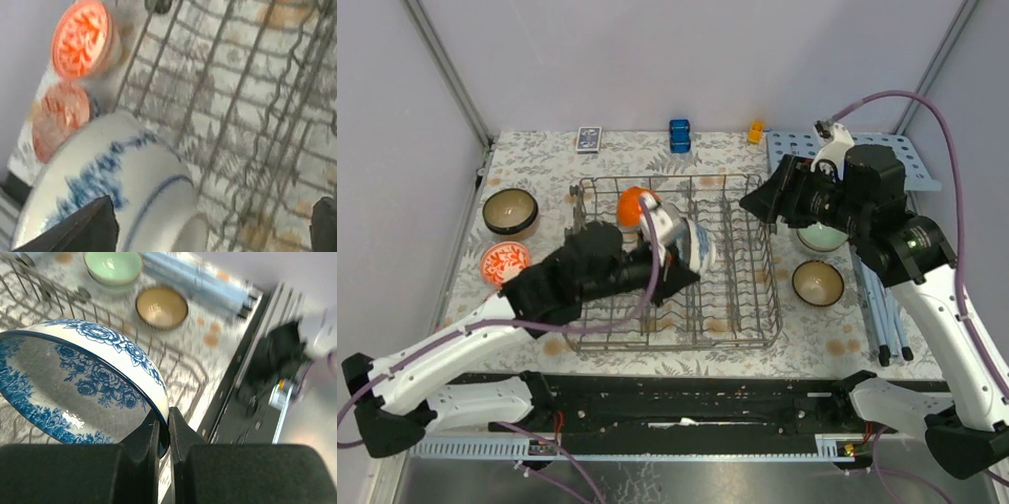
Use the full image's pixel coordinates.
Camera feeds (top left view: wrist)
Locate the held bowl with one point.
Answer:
[121,207]

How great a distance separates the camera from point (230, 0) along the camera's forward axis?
633 millimetres

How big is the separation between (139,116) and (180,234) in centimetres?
44.5

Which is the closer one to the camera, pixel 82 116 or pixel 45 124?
pixel 82 116

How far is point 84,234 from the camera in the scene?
11.6 cm

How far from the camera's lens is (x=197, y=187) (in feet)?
1.969

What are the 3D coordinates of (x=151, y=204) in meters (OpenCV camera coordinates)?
(-0.007, 0.037, 0.247)

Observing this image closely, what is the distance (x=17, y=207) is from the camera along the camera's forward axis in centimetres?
82.1

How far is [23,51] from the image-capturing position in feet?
2.893

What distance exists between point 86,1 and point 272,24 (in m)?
0.269

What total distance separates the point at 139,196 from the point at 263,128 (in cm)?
33.3

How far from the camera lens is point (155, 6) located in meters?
0.684

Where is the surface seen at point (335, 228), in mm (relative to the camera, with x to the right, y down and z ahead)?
(38, 23, 114)

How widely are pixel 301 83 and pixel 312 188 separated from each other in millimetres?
112

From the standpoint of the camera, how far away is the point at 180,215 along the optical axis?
255 millimetres

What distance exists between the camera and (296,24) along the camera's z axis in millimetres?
562

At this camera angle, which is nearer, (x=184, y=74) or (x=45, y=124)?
(x=184, y=74)
